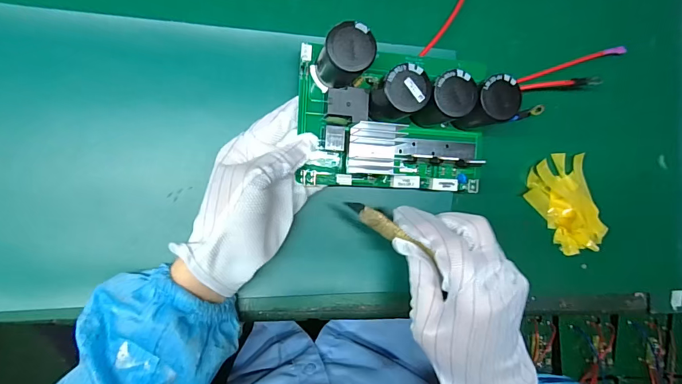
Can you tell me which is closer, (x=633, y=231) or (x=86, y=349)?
(x=86, y=349)

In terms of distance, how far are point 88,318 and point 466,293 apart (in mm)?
254

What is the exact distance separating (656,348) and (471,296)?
2.482 feet

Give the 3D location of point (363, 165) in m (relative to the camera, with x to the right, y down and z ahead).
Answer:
(0.018, -0.021, 0.316)

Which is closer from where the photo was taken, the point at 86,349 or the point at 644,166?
the point at 86,349

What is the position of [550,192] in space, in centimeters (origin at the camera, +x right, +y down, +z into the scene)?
(19.6, 0.0, 36.5)

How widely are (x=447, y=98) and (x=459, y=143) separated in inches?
2.72

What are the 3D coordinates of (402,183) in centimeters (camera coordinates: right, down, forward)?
(5.0, -0.7, 31.4)

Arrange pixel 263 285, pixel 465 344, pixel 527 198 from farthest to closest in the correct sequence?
pixel 527 198, pixel 263 285, pixel 465 344

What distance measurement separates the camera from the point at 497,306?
0.250 meters

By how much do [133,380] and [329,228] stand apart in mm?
176

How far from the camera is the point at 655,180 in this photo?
1.266ft

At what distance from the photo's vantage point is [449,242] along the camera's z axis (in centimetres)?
25.2

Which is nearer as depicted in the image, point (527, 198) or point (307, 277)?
point (307, 277)

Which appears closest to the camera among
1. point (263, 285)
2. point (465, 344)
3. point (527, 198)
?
point (465, 344)

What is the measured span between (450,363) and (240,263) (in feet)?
0.523

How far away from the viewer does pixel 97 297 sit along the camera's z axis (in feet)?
0.889

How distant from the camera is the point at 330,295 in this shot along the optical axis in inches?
13.13

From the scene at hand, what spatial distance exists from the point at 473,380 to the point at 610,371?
2.162ft

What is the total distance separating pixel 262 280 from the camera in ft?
1.058

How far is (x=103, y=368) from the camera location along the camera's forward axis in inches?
10.33

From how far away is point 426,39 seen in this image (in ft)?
1.134

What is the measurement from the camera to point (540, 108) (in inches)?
14.34
